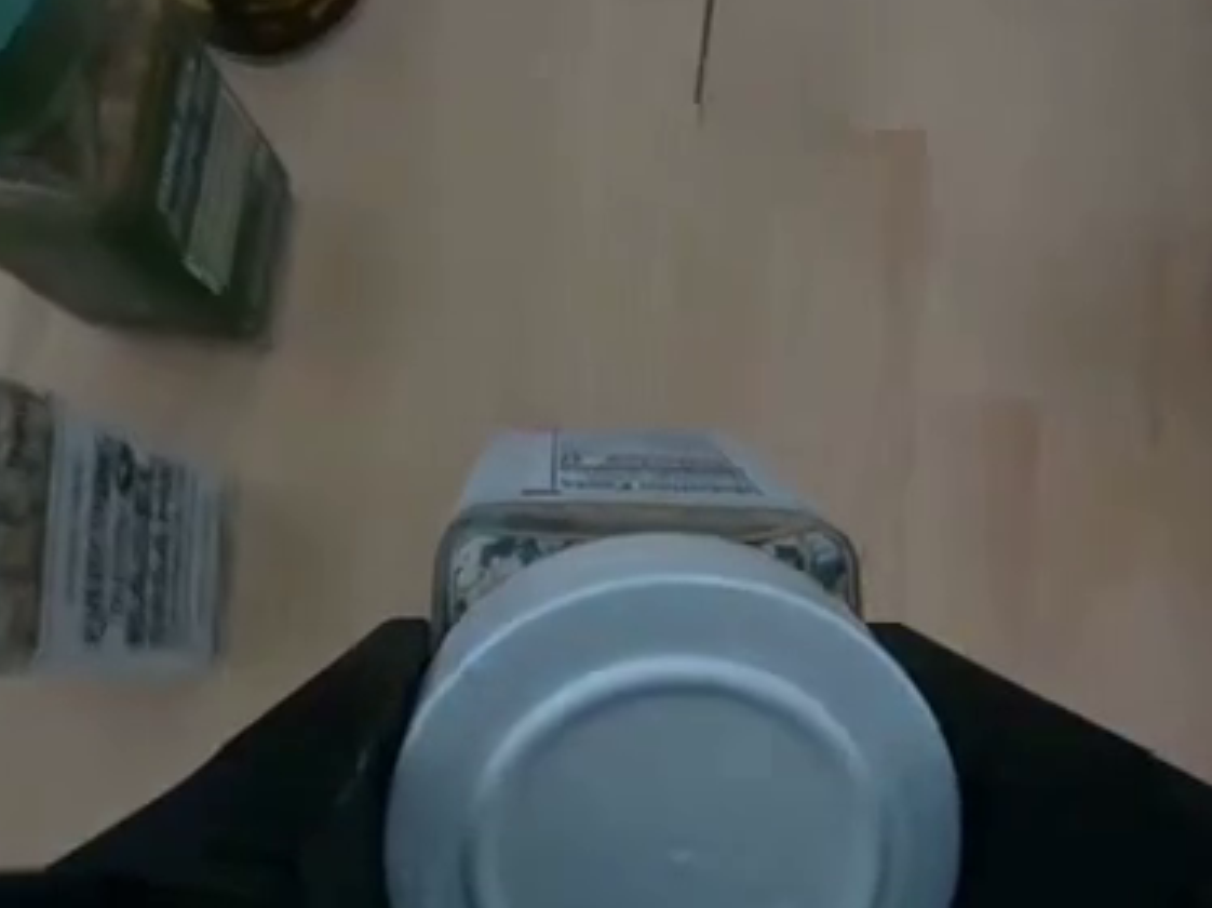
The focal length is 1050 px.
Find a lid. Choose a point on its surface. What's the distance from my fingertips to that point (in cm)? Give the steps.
Where the fingertips would meet: pixel (669, 676), depth ≈ 11.0 cm
Lid: pixel (675, 835), depth ≈ 7.8 cm
Ahead = object depth - fingertip depth = 7.8 - 11.0 = -3.2 cm
Right of the fingertips ≈ -0.2 cm
Down from the fingertips ≈ 0.6 cm
Straight-line distance = √(ahead² + right² + down²) = √((-3.2)² + (-0.2)² + 0.6²) = 3.3 cm
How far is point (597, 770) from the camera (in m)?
0.077
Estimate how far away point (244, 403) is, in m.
0.220
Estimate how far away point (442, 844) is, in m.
0.076
